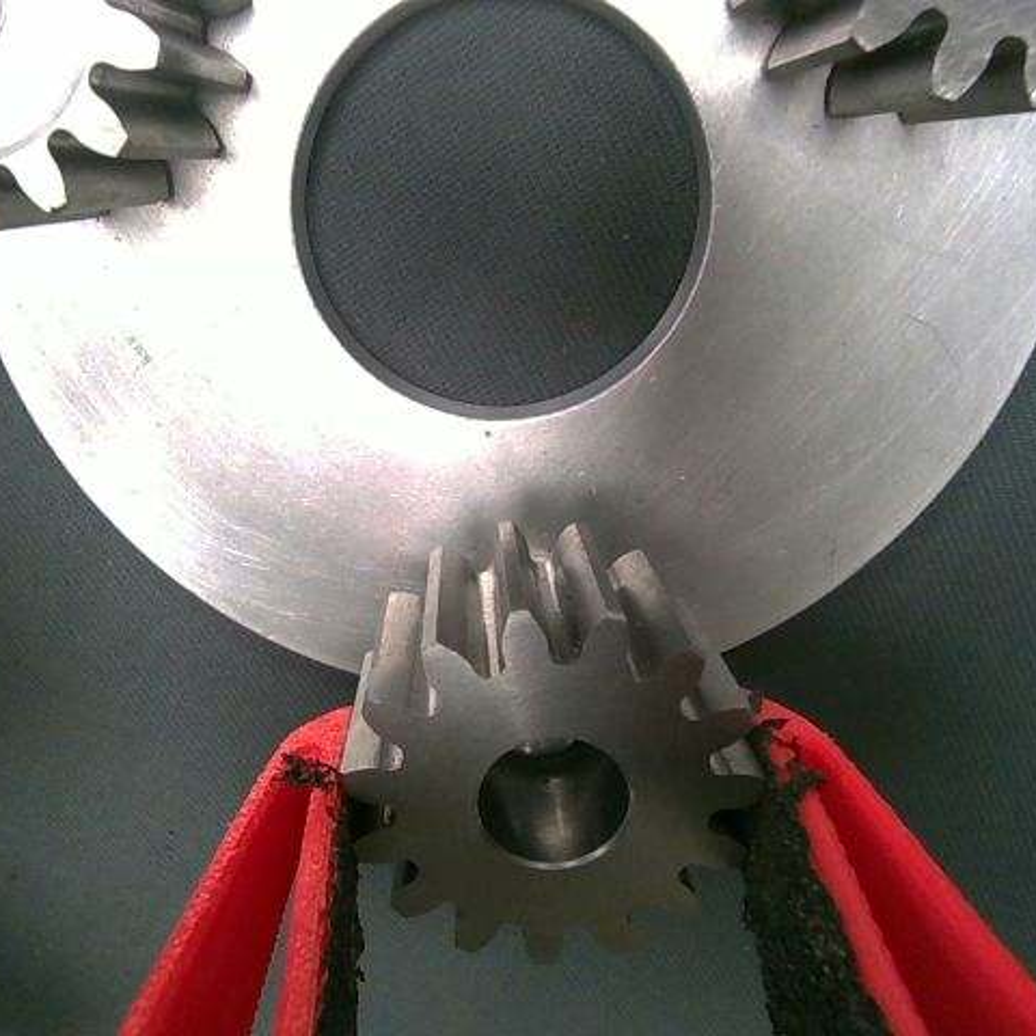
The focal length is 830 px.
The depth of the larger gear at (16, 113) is 7.5 cm.
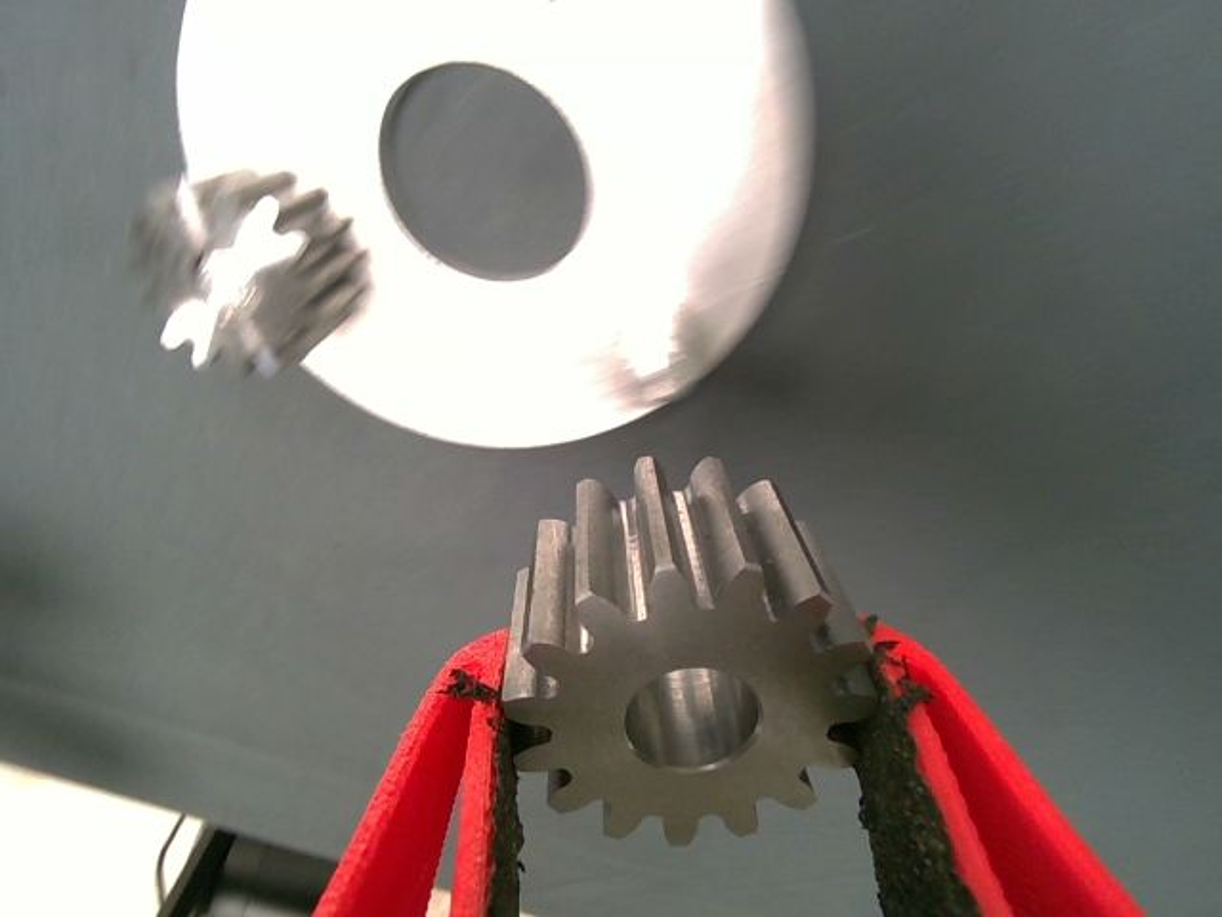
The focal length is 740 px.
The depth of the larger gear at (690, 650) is 7.7 cm.
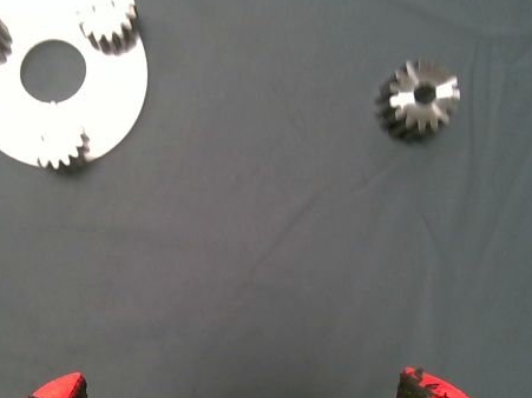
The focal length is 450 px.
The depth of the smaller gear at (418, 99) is 33.6 cm.
